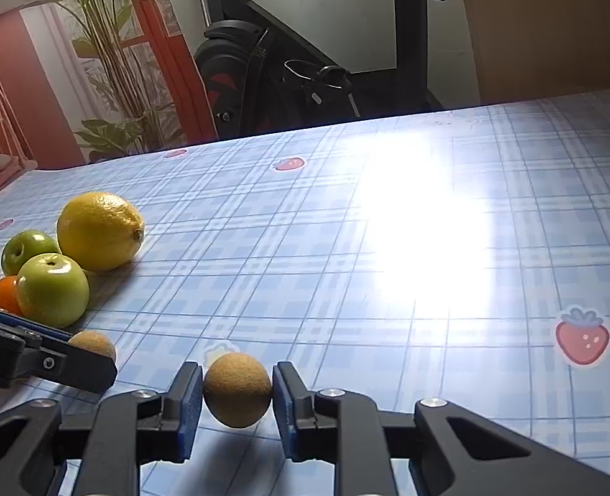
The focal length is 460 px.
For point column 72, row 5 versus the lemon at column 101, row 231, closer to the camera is the lemon at column 101, row 231.
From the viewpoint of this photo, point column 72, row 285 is 9.9 inches away.
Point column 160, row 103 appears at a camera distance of 45.4 inches.
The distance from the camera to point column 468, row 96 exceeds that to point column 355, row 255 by 36.9 inches.
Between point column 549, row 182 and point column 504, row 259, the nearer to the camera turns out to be point column 504, row 259.
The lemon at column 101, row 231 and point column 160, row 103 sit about 38.5 inches from each other.
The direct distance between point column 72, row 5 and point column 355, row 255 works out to 41.5 inches.
